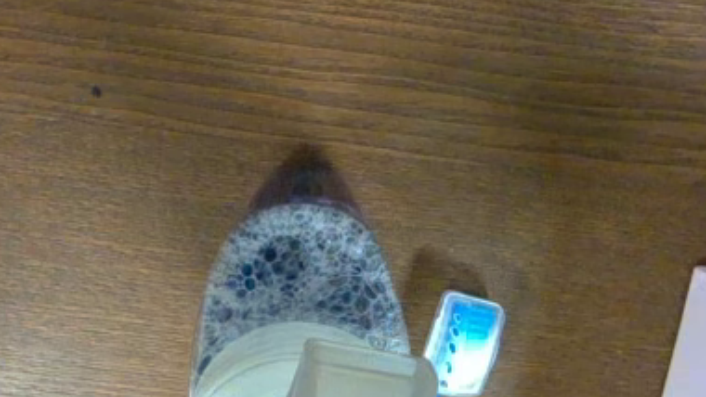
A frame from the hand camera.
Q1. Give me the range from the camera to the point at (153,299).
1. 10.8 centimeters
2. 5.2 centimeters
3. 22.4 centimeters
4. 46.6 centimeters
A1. 3

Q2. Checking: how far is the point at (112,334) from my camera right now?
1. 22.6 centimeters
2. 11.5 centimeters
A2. 1

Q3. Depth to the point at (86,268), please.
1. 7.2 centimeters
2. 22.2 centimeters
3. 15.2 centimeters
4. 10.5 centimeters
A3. 2

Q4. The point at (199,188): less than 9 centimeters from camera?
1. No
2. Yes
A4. 1

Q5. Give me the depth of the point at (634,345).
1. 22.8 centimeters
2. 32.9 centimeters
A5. 1

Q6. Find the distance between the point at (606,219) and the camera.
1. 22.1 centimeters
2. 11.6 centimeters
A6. 1

